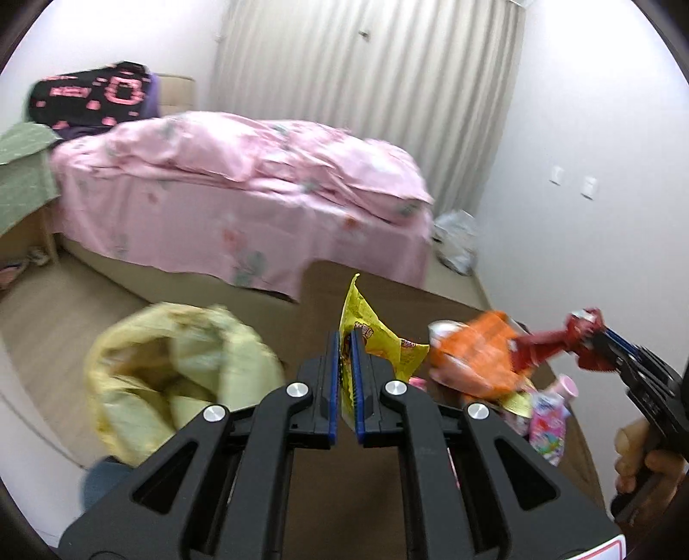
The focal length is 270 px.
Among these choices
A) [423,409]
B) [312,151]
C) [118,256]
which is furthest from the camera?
[118,256]

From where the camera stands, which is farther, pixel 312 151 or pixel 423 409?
pixel 312 151

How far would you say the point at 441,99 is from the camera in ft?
5.752

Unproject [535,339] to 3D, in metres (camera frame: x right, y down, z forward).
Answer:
(0.170, 0.057, 0.181)

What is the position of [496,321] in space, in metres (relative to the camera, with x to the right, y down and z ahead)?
(0.223, 0.067, 0.330)

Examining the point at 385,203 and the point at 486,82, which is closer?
the point at 385,203

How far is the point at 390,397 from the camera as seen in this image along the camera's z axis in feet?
0.238

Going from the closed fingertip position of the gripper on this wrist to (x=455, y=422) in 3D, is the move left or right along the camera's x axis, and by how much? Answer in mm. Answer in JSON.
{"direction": "right", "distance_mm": 36}

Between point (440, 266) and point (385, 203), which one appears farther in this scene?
point (440, 266)

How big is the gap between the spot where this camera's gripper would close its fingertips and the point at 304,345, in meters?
0.188

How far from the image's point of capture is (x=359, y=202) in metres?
0.562

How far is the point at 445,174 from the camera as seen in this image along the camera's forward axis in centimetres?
206.3

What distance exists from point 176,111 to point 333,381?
2.486 metres

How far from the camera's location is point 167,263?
0.714 metres

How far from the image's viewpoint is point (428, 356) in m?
0.356

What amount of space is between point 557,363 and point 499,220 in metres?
1.162

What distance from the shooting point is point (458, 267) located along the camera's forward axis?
1.819 metres

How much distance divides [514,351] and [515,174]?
179.0 cm

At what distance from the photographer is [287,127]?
866 mm

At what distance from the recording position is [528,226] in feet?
3.969

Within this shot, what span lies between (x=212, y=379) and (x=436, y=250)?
206.6cm

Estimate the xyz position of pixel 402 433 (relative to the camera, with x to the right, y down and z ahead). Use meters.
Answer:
(0.017, 0.045, 0.063)

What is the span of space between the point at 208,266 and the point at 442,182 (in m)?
2.059

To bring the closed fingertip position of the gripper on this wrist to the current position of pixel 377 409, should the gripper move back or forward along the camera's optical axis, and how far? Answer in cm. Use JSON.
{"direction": "back", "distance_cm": 5.9}

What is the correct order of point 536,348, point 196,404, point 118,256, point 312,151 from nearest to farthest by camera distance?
point 536,348 < point 196,404 < point 312,151 < point 118,256

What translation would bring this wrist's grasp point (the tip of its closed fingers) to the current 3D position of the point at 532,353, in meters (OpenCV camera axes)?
(0.168, 0.034, 0.050)

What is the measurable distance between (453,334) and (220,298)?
25.59 inches
